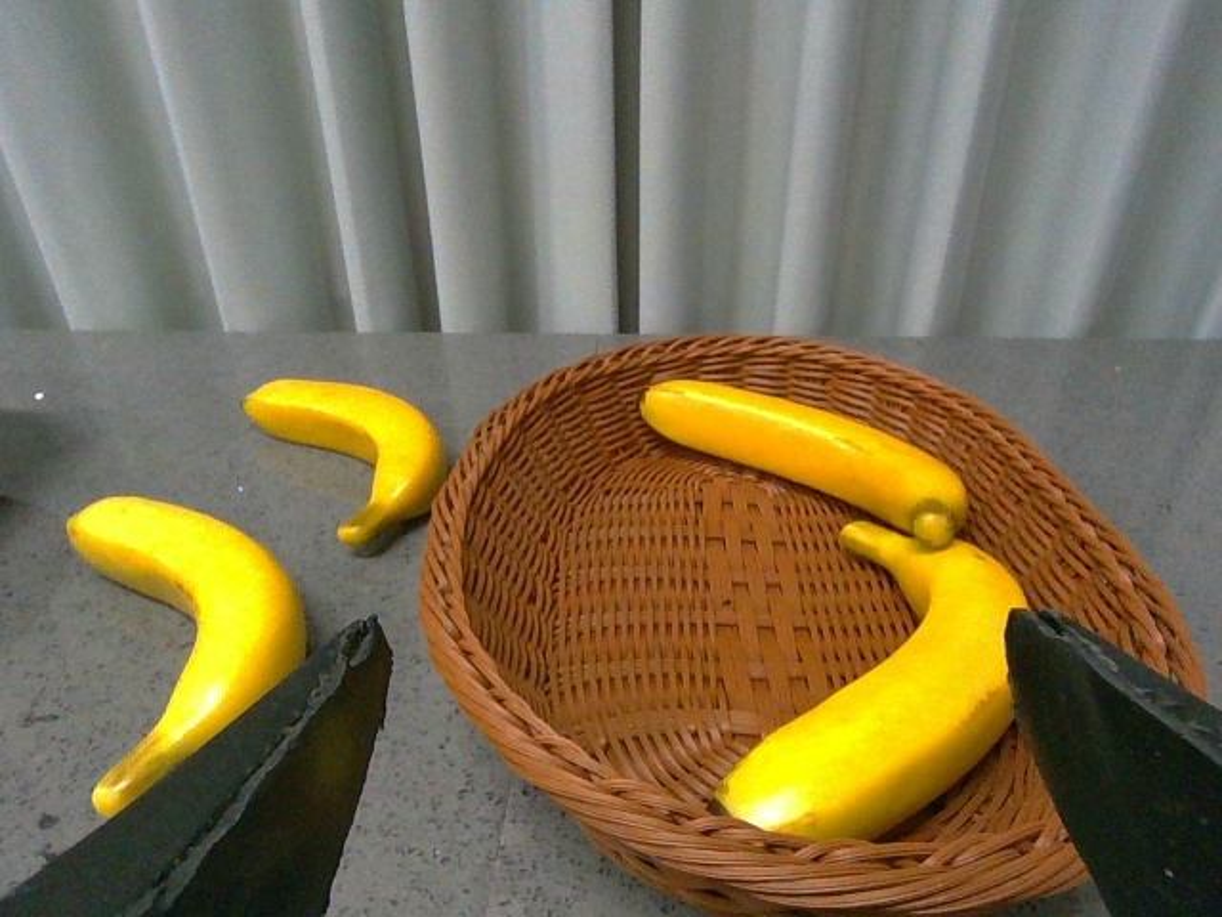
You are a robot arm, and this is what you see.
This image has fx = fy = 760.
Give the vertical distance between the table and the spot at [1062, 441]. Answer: 0.000 m
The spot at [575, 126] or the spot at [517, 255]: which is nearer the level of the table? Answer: The spot at [517, 255]
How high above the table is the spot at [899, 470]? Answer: 0.051 m
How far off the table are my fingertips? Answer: 0.159 m
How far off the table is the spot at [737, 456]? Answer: 0.028 m
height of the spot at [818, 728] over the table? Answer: 0.049 m
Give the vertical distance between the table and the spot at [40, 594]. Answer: 0.000 m
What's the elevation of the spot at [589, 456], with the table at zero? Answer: 0.025 m
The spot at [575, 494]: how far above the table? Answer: 0.015 m
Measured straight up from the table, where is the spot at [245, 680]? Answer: 0.034 m
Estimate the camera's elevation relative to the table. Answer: 0.229 m
